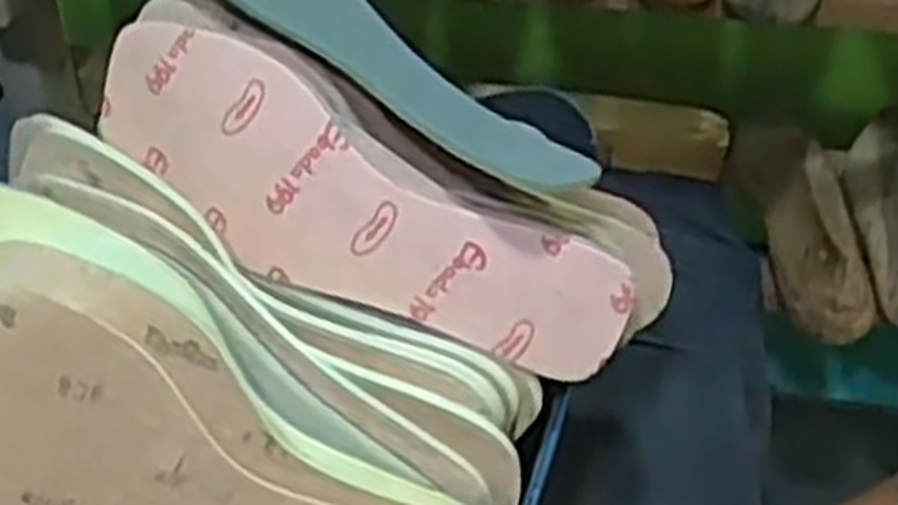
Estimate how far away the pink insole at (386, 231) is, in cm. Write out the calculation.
Edge pixels: (107, 70), (605, 363)
True size: about 23.9 cm
Size in the image = sqrt((605 - 107)^2 + (363 - 70)^2) = 578 px
Focal length: about 1190 px
Distance = focal length * true size / size in the image = 1190 * 23.9 / 578 = 49.2 cm
